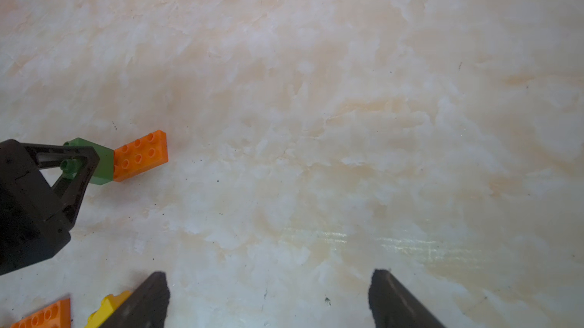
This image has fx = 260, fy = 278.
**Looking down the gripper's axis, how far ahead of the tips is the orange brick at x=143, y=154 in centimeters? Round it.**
16

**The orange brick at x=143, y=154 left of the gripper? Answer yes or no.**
Yes

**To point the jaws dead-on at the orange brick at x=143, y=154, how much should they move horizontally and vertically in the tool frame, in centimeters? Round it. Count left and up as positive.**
+13, -4

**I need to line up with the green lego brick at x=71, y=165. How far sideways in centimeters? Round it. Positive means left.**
+15

